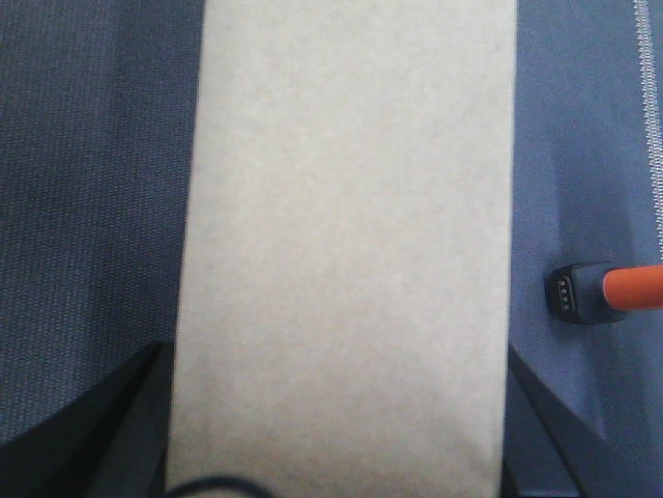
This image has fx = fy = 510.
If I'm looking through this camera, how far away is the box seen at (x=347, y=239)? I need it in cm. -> The distance from the camera to the box seen at (x=347, y=239) is 7.4 centimeters.
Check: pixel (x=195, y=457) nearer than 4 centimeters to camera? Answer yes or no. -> No
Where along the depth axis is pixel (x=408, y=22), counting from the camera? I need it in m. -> The depth of pixel (x=408, y=22) is 0.077 meters.
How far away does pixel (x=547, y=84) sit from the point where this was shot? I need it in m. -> Seen from the camera, pixel (x=547, y=84) lies at a depth of 0.365 meters.
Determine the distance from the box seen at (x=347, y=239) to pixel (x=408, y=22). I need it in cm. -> The box seen at (x=347, y=239) and pixel (x=408, y=22) are 3.4 centimeters apart.
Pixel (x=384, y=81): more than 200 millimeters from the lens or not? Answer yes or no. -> No
